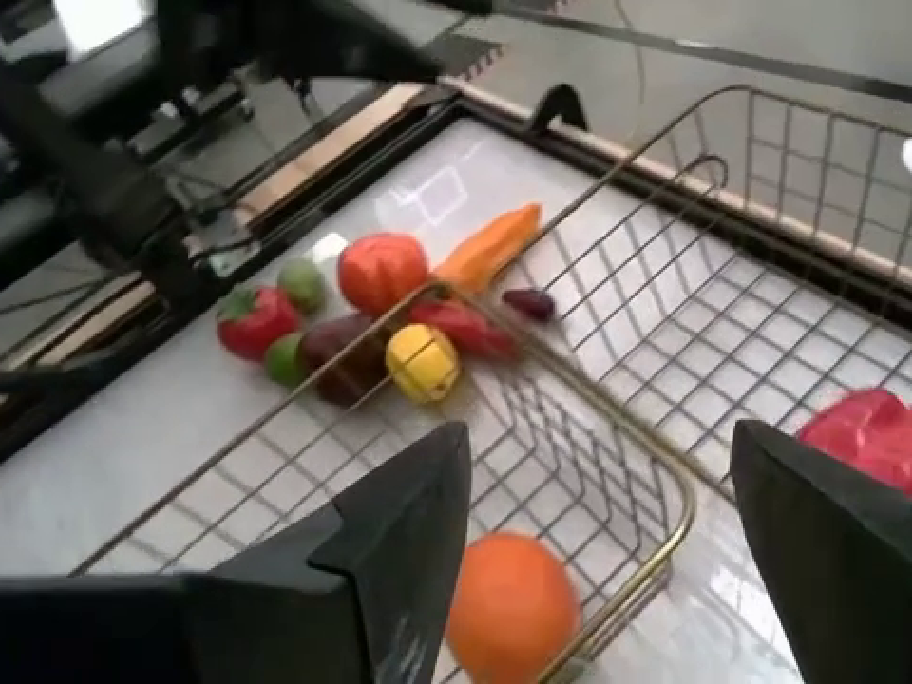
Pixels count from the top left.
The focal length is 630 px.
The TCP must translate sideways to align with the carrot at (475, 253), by 7.2 cm to the left.
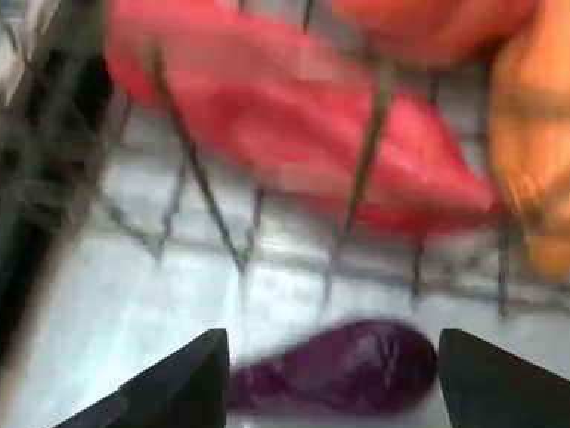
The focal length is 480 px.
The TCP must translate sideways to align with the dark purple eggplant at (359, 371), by 0.6 cm to the right.
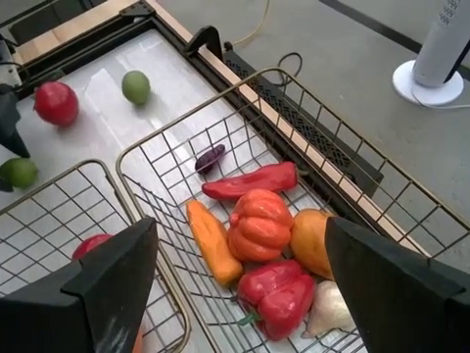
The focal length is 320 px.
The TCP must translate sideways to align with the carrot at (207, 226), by 1.8 cm to the left.
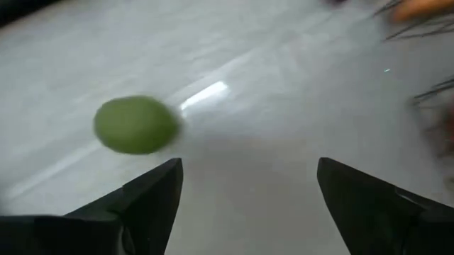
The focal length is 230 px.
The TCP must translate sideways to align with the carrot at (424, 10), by 16.2 cm to the right.
